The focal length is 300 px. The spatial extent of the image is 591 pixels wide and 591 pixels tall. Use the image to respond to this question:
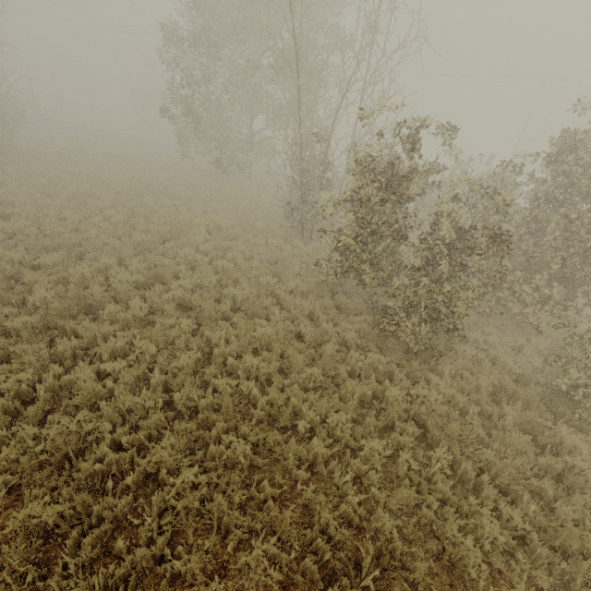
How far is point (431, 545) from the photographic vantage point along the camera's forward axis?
4.23 metres

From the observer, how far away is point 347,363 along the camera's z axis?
700 centimetres

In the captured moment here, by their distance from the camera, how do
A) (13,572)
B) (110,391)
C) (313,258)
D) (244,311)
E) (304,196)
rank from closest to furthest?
(13,572) → (110,391) → (244,311) → (313,258) → (304,196)

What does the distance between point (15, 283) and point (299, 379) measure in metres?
8.03

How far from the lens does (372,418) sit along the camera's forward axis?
5695 millimetres

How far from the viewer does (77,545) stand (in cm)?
372

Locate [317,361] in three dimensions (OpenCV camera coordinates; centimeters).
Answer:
(50, 152, 680)

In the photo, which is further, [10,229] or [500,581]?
[10,229]

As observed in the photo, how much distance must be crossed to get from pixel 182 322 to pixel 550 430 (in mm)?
8339

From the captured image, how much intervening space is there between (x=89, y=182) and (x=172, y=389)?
1553 cm

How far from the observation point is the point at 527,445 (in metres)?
5.35

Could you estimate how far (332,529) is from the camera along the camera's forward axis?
388cm

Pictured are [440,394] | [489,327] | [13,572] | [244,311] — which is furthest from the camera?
[489,327]

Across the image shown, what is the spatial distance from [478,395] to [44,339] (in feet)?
30.5

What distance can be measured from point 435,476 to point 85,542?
5.06m

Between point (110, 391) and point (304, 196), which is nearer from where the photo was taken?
point (110, 391)

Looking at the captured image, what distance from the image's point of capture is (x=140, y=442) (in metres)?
4.93

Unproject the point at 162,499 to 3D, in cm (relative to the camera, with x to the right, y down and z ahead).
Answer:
(-183, 282, 409)

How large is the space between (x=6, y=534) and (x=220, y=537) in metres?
2.66

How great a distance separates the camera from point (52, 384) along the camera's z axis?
5.32 metres

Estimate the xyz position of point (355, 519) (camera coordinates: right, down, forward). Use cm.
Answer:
(87, 325, 429)

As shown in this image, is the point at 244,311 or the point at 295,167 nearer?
the point at 244,311
